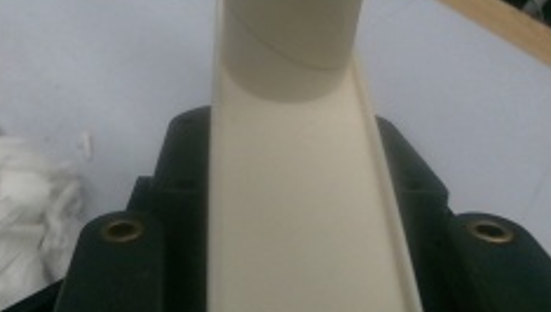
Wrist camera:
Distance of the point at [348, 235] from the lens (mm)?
78mm.
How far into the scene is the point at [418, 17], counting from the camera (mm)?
329mm.
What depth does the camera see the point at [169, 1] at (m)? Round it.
0.27m.
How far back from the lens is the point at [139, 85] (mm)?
225mm.
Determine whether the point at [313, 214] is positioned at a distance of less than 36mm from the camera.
No.
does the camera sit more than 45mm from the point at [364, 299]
Yes.
